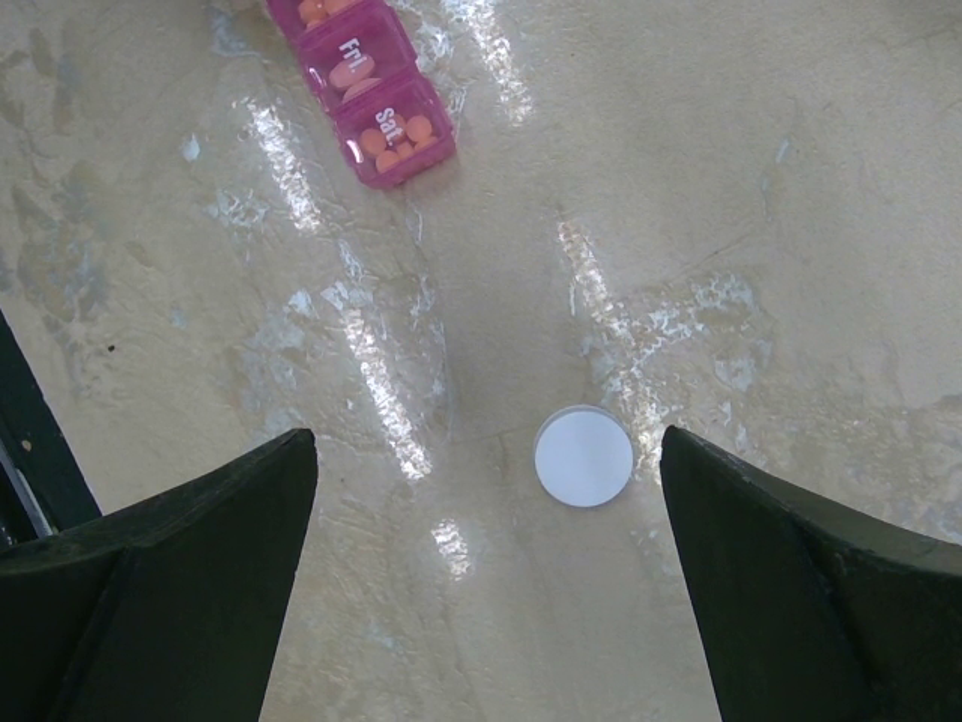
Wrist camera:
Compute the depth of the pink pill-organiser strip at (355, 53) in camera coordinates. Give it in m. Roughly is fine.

0.21 meters

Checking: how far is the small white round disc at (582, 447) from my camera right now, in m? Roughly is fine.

0.23 meters

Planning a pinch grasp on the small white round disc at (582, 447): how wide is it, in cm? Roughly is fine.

4 centimeters

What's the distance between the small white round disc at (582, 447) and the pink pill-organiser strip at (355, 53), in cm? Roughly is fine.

17 centimeters

